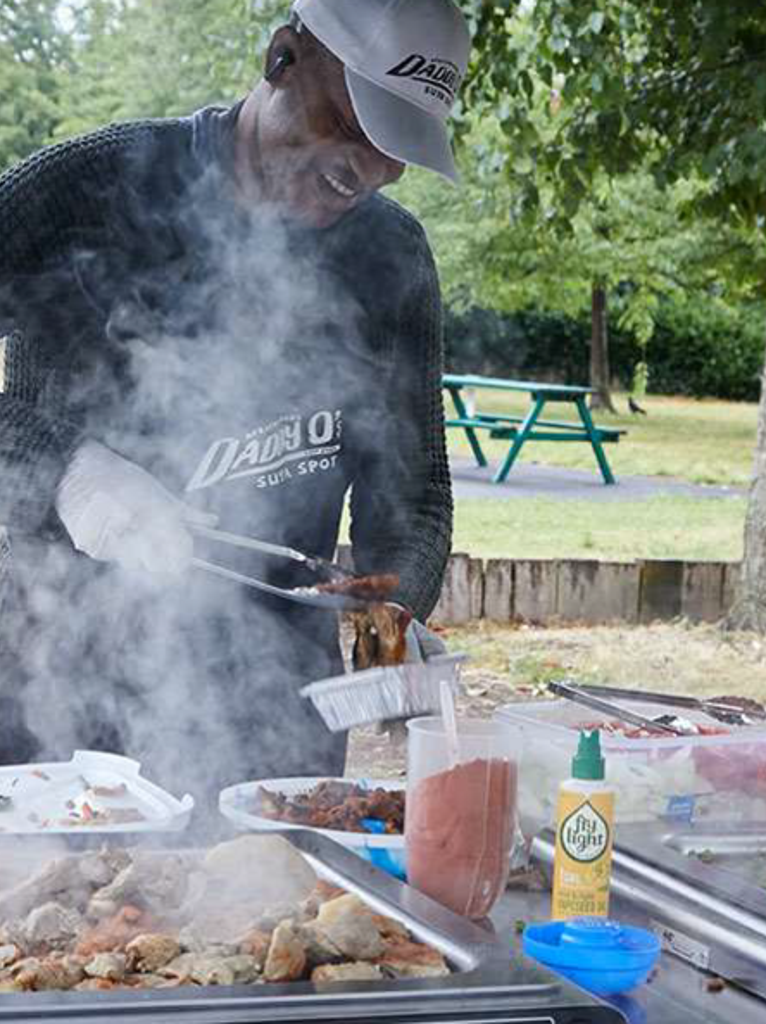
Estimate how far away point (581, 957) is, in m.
1.632
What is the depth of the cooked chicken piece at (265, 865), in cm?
181.6
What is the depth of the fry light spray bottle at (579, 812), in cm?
178.7
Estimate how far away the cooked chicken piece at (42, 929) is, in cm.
166.5
